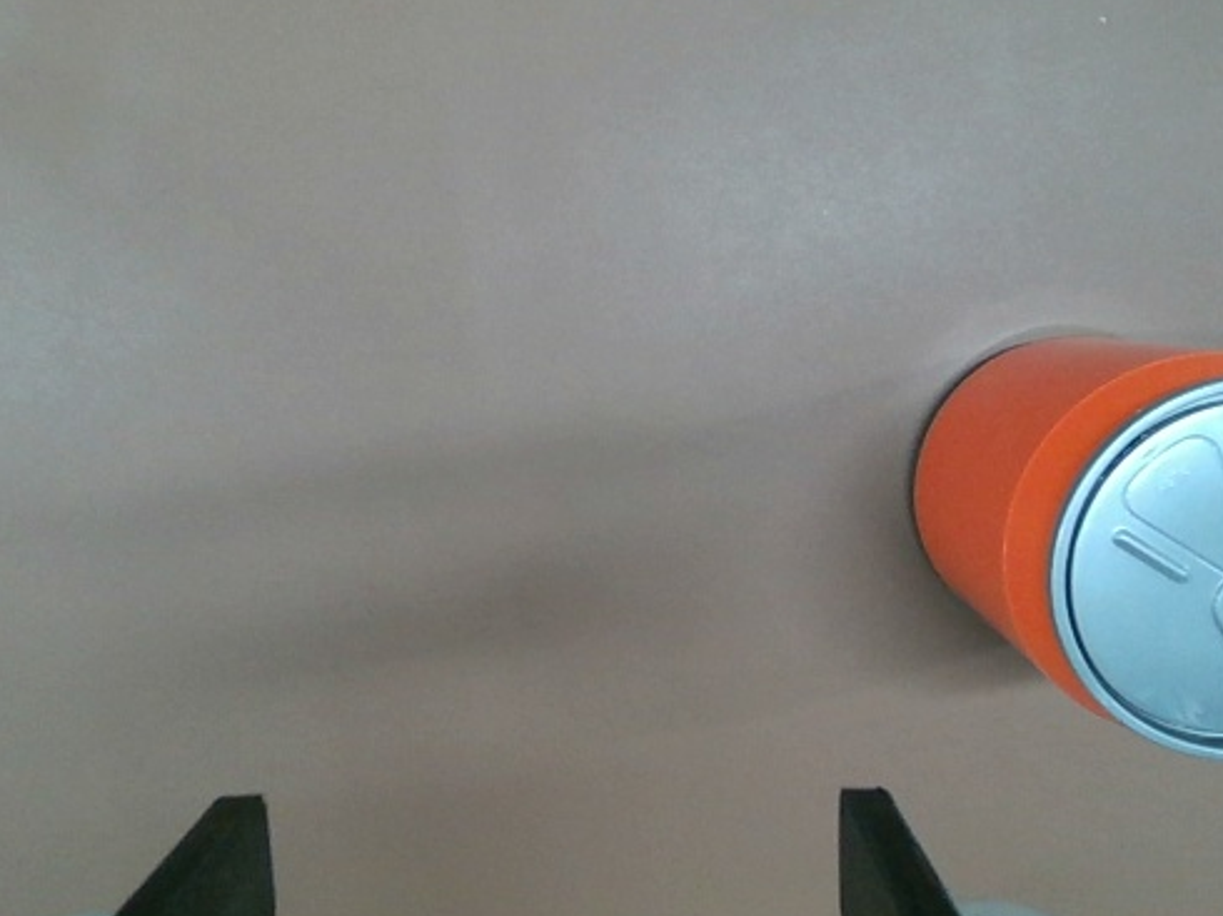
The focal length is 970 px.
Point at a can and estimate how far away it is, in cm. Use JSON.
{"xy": [1176, 522], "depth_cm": 40.0}
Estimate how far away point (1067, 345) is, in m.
0.537
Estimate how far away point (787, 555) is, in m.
0.616
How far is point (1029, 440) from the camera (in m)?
0.450
